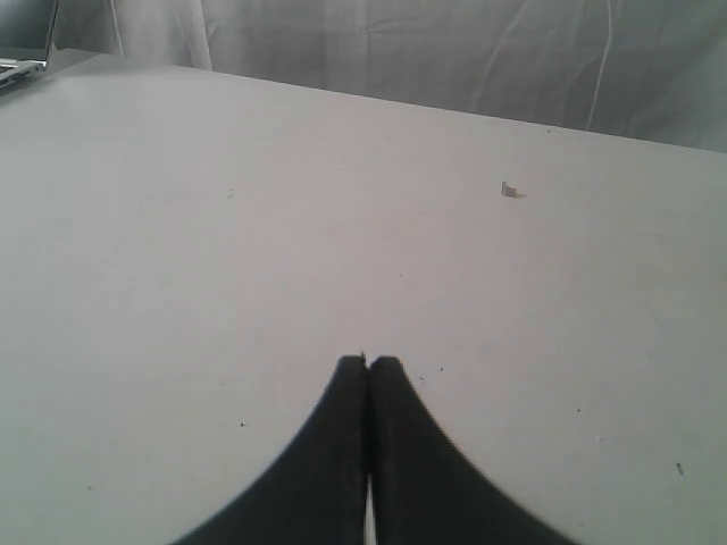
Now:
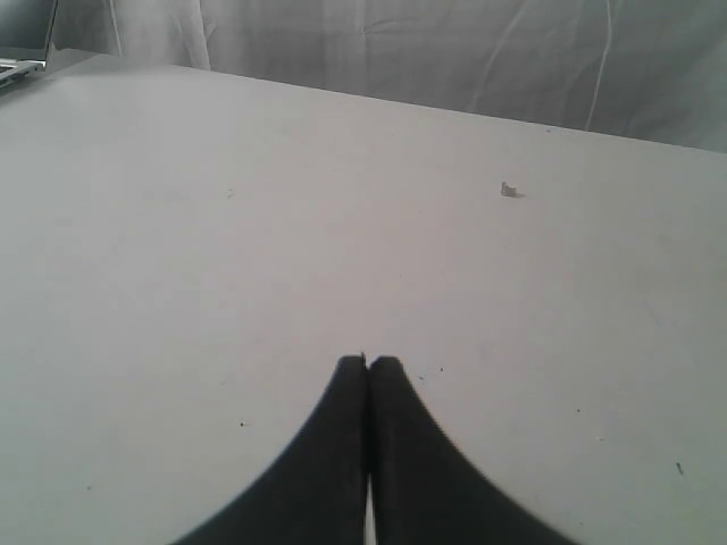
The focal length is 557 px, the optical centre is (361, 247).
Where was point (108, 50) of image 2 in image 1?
[109, 50]
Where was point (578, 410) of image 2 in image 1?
[578, 410]
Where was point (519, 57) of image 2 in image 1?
[520, 56]
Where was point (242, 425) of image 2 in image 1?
[242, 425]
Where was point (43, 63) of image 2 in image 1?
[44, 63]
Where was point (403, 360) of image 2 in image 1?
[403, 360]
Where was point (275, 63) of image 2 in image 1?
[276, 62]
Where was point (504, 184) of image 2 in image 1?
[505, 184]
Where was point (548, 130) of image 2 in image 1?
[548, 129]
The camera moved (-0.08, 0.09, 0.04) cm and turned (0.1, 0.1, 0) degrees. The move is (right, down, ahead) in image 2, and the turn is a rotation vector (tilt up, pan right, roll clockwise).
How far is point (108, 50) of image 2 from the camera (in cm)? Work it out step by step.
Match in image 1: (109, 50)
Lens distortion: small
Without the rotation = (109, 50) rotated by (-0.1, -0.1, 0) degrees = (108, 51)
Parallax in y = 51 − 50 = 1 px, too small to triangulate
Depth ≈ 78.9 cm
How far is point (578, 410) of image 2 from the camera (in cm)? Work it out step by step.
Match in image 1: (578, 410)
Lens distortion: small
Without the rotation = (578, 410) rotated by (-0.1, -0.1, 0) degrees = (577, 411)
Parallax in x = 577 − 578 = -1 px, too small to triangulate
Depth ≈ 30.5 cm
